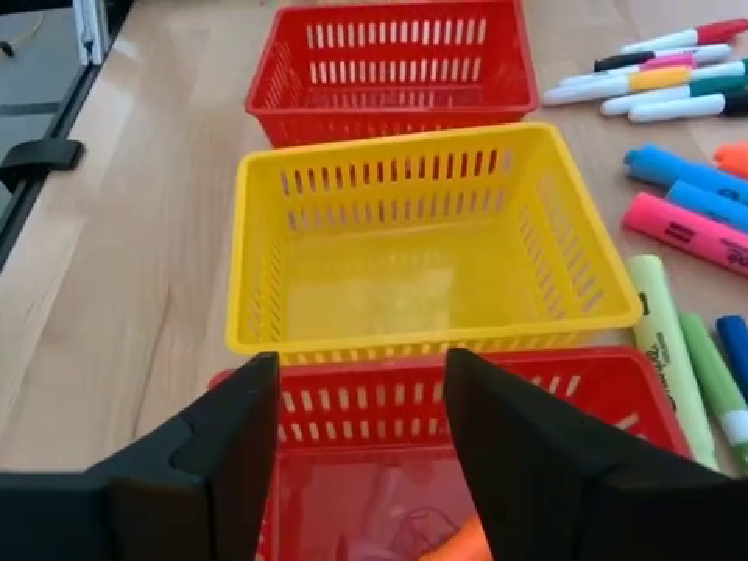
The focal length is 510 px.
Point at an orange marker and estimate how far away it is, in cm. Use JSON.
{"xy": [745, 161], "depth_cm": 26.5}
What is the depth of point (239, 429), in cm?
7.1
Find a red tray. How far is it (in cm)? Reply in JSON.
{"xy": [374, 69], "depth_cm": 34.6}
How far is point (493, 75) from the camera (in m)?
0.32
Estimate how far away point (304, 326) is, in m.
0.25
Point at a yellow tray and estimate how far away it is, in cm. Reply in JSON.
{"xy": [423, 243], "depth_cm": 27.4}
